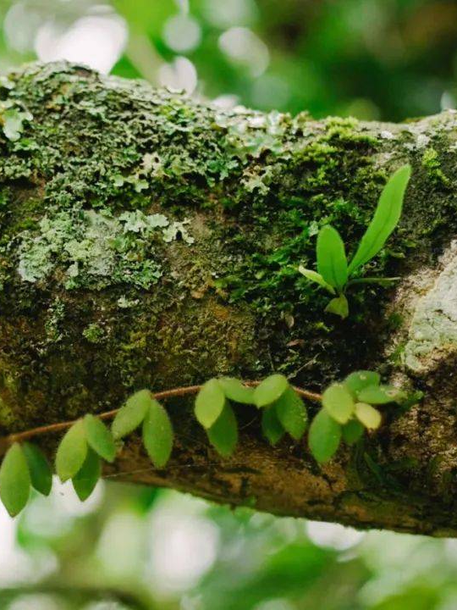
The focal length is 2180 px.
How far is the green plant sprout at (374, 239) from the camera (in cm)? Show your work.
Opposite edges: (297, 270), (407, 187)
Real size ≈ 4.9 cm
Size in the image = √((407 − 297)² + (270 − 187)²) = 138 px
Depth = focal length × real size ÷ size in the image = 2180 × 4.9 ÷ 138 = 77.4 cm
